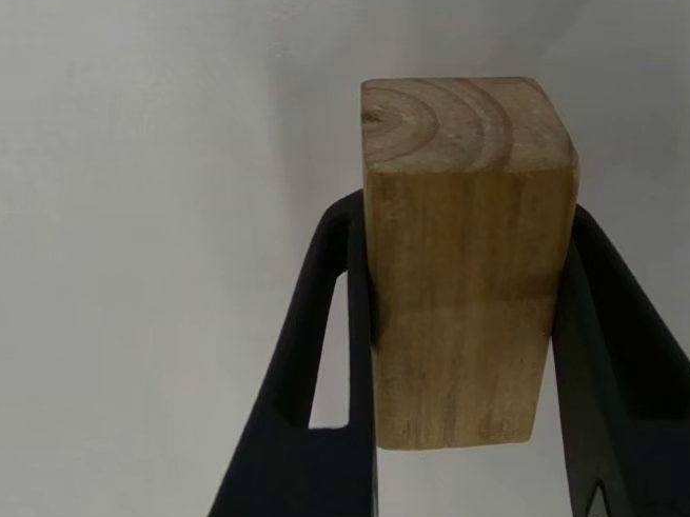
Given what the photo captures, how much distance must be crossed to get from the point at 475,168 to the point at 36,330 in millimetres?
136

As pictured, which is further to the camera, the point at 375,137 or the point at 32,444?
the point at 32,444

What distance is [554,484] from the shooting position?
19.3 centimetres

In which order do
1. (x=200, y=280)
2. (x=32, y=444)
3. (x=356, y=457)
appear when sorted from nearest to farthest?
(x=356, y=457)
(x=200, y=280)
(x=32, y=444)

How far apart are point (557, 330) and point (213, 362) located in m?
0.105

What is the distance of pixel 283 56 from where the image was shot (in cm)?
14.2

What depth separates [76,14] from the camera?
14.2 cm

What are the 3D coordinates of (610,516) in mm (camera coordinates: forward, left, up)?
(71, -29, -28)

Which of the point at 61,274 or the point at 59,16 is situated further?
the point at 61,274

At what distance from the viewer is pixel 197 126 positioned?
0.495 feet

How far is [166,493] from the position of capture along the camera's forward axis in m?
0.207

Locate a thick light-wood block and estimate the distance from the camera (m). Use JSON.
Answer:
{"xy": [464, 277], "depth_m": 0.100}

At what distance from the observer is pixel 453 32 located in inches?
5.34

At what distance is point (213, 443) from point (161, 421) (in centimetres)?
1.5

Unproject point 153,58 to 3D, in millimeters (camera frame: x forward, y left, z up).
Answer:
(145, 39, 42)

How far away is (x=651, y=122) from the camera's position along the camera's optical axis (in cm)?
14.0

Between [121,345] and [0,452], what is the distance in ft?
0.186

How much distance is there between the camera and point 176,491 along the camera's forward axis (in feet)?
0.675
